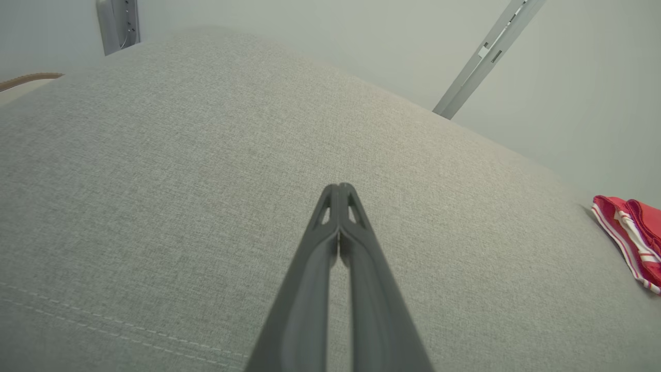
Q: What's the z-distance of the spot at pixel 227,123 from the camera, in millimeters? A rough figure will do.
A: 249
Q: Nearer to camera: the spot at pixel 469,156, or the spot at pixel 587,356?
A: spot at pixel 587,356
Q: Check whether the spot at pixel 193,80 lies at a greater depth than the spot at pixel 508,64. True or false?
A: False.
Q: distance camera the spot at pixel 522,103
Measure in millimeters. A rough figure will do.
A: 752
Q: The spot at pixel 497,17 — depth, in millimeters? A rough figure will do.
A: 624
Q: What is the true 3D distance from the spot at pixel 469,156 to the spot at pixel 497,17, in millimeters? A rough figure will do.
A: 493
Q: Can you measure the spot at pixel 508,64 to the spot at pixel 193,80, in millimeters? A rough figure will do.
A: 801
